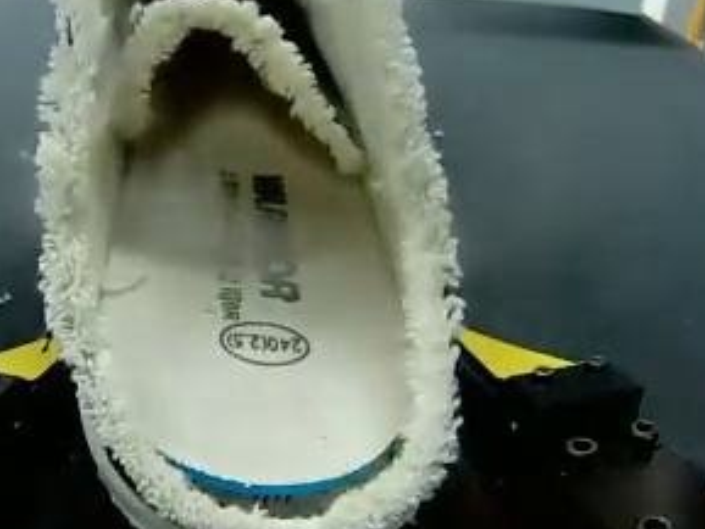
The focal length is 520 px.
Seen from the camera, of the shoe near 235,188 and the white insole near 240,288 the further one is the shoe.
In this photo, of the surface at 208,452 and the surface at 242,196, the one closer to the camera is the surface at 208,452.
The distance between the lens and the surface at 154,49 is 10.6 cm.
